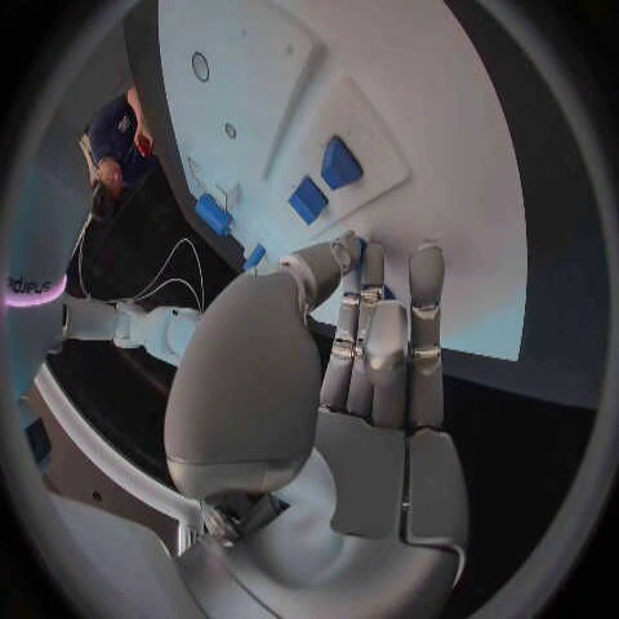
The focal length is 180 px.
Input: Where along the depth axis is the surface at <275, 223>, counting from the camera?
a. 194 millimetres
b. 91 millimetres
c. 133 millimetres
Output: a
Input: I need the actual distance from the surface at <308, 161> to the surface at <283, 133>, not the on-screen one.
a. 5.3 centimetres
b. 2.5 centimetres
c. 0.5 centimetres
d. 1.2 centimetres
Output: b
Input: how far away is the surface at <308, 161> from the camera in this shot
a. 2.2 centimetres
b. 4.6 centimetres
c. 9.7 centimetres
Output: c
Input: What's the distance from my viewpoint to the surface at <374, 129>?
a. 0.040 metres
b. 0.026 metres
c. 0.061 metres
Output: c
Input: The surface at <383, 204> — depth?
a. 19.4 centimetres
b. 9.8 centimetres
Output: b
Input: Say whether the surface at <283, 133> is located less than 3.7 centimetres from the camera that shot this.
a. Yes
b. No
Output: b
